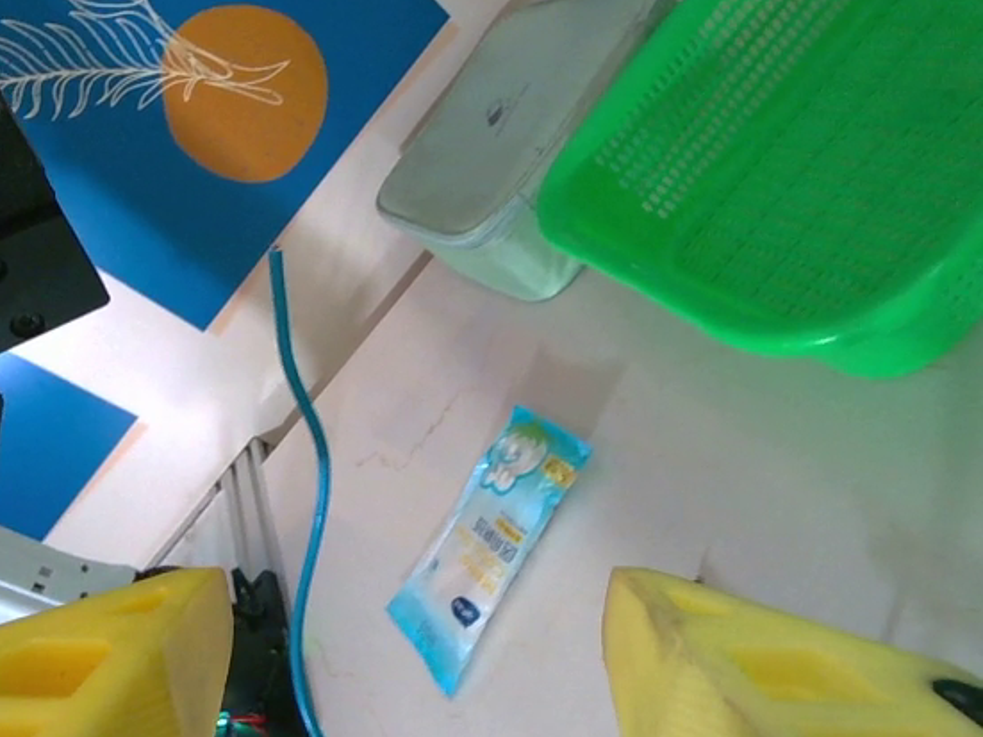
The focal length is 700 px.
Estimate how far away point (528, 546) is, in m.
0.429
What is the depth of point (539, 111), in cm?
54.0
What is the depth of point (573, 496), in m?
0.436
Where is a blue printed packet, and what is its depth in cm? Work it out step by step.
Pixel: (445, 602)
Endpoints: (419, 653), (550, 424)
Span in pixels = sqrt((550 - 419)^2 + (653 - 424)^2) = 264 px
Physical span ≈ 17.3 cm
Depth = focal length * physical span / span in pixels = 700 * 17.3 / 264 = 45.9 cm
